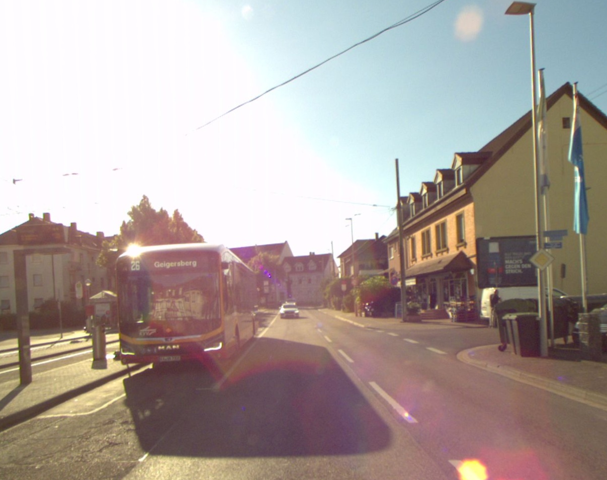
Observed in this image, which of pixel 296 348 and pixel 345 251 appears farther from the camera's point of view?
pixel 345 251

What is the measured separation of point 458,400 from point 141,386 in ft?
21.7

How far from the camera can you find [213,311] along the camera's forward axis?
38.4 feet

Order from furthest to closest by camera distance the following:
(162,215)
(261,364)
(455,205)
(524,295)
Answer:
(162,215), (455,205), (524,295), (261,364)

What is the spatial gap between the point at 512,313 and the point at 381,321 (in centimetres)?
1841

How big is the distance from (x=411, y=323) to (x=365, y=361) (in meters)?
15.8

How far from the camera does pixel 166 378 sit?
10.5 metres

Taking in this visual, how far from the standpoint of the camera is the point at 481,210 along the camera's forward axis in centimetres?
2617

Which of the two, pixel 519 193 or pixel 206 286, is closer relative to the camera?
pixel 206 286

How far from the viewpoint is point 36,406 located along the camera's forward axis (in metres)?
7.46

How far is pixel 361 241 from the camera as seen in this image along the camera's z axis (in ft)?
259

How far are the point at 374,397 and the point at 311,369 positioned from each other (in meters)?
3.57

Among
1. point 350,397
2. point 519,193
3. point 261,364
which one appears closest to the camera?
point 350,397

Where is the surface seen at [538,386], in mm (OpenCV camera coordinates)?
(4265, 2655, 8030)

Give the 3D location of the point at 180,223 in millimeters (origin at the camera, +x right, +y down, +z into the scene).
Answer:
(-17207, -2129, 65061)

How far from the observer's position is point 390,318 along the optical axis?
1325 inches

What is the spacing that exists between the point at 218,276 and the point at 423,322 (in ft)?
62.8

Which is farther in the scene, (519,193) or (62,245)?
(519,193)

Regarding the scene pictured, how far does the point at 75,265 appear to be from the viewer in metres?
58.5

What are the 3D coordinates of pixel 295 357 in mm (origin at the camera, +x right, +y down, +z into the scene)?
(-228, 3572, 13534)

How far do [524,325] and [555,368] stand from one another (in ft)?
5.03

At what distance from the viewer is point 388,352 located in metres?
13.9

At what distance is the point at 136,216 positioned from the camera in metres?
54.0
